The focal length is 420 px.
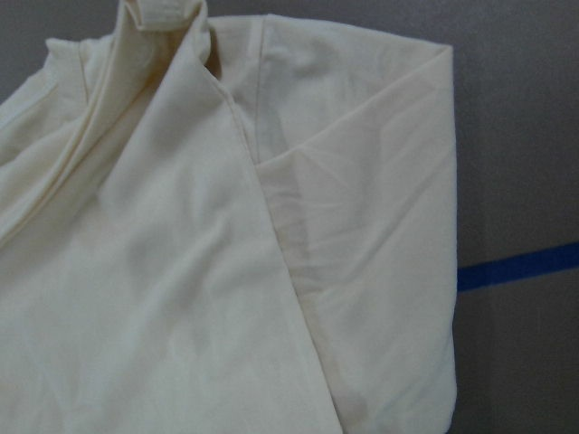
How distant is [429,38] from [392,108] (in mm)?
35

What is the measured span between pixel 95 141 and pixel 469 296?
202 millimetres

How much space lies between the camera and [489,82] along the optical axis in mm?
176

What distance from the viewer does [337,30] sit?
0.19 meters

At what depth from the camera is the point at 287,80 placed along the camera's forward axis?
19.3 centimetres

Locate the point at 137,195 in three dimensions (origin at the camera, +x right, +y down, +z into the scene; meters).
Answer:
(-0.081, -0.011, 0.222)

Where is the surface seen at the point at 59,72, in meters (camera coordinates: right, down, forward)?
(-0.136, -0.084, 0.245)

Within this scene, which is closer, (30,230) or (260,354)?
(260,354)

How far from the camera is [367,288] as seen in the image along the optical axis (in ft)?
0.61

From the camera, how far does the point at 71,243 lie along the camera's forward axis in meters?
0.24

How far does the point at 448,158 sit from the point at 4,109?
262 millimetres

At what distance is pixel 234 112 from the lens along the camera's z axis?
20.2cm

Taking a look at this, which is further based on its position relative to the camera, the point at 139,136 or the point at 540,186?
the point at 139,136

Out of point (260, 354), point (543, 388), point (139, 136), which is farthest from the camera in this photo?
point (139, 136)

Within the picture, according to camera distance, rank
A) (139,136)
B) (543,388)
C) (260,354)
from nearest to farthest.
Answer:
(543,388) < (260,354) < (139,136)

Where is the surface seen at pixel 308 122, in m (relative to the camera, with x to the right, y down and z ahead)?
(0.008, -0.042, 0.189)

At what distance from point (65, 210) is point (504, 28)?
23.6cm

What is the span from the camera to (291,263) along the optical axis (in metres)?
0.20

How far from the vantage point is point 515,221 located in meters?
0.17

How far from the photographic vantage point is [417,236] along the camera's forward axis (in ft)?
0.59

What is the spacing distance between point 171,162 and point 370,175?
0.10 meters

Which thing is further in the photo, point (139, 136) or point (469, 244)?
point (139, 136)

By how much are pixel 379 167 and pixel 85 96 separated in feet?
0.56
